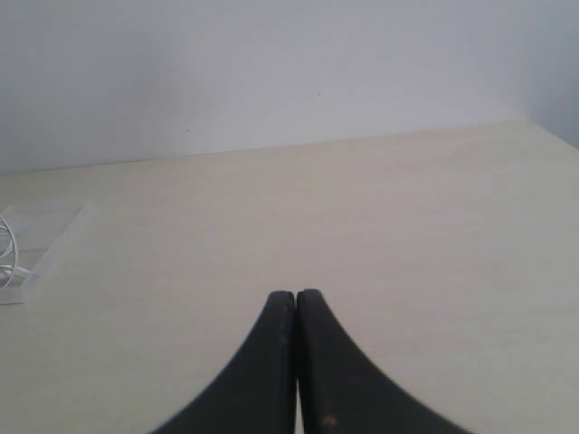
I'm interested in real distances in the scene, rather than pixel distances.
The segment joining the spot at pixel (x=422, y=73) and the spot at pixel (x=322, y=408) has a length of 651 millimetres.
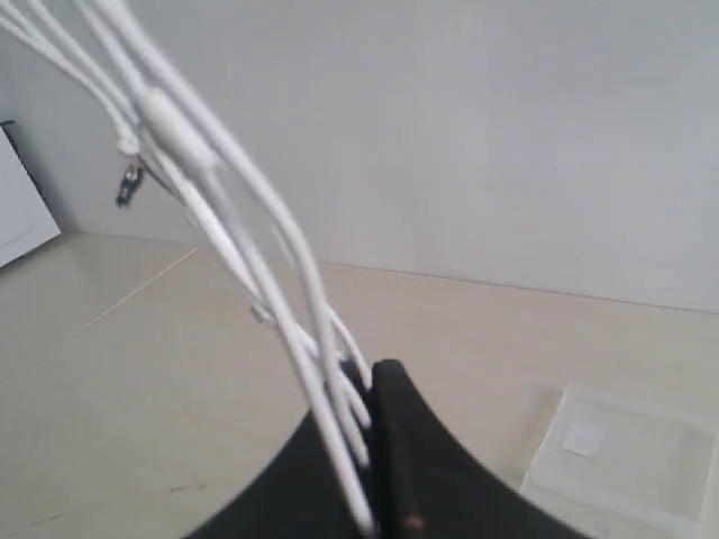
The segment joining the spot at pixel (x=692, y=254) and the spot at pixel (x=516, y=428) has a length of 225 millimetres.
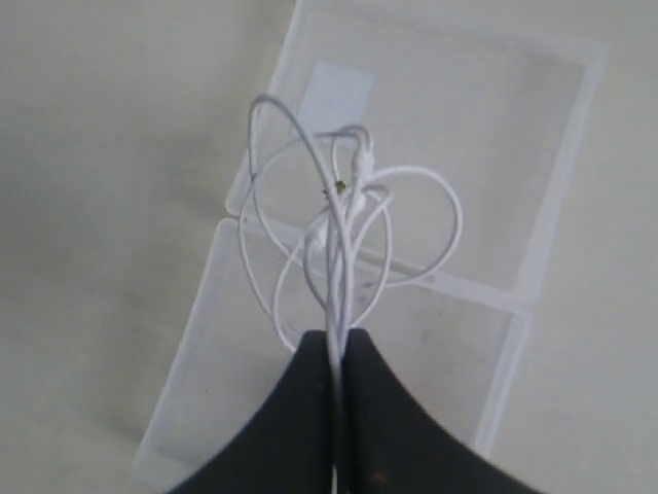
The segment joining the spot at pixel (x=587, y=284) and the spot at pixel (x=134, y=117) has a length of 185 millimetres.
